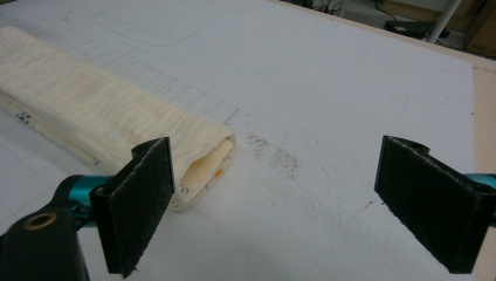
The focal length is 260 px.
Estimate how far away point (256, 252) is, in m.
0.151
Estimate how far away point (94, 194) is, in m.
0.061
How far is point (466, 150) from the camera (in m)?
0.219
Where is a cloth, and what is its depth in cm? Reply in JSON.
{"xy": [84, 107], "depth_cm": 19.7}
